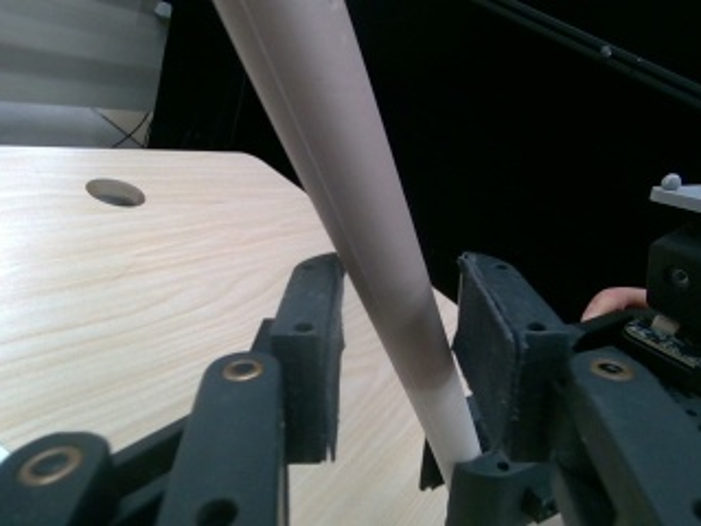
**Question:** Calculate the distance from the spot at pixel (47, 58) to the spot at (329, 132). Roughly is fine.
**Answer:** roughly 173 centimeters

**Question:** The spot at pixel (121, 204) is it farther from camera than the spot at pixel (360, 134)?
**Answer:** yes

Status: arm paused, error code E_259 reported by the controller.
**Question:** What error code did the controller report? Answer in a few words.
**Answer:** Error code E_259

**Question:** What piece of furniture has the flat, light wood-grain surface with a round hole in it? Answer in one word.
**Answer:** Table

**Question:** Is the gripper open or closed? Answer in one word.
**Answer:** Open

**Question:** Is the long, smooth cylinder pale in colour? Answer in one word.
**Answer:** Yes

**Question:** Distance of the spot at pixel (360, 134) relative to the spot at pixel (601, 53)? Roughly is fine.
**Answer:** roughly 113 centimeters

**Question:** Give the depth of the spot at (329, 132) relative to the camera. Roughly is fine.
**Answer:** roughly 7 centimeters

